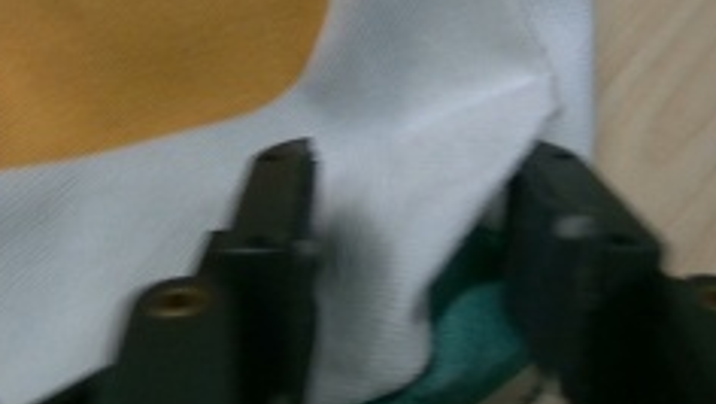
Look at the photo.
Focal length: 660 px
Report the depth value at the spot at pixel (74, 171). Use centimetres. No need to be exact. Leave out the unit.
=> 11
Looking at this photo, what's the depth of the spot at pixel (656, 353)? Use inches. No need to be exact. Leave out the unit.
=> 3
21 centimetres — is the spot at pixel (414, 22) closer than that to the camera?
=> Yes.
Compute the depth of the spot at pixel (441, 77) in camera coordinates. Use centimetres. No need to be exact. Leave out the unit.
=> 11
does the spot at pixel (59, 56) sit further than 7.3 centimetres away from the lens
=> Yes.
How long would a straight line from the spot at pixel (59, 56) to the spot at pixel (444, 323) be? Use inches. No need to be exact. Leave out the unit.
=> 3
